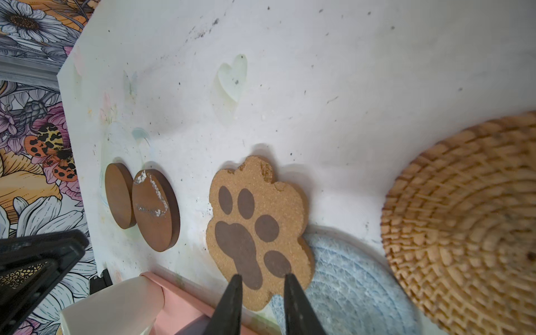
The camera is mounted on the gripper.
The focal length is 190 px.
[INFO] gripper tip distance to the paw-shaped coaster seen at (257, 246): 7 centimetres.
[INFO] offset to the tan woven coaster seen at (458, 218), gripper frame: 10 centimetres to the right, 3 centimetres up and 1 centimetre forward.
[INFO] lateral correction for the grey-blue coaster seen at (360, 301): Right.
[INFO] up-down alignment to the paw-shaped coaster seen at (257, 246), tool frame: 4 centimetres down.
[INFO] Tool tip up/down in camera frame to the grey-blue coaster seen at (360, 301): Down.
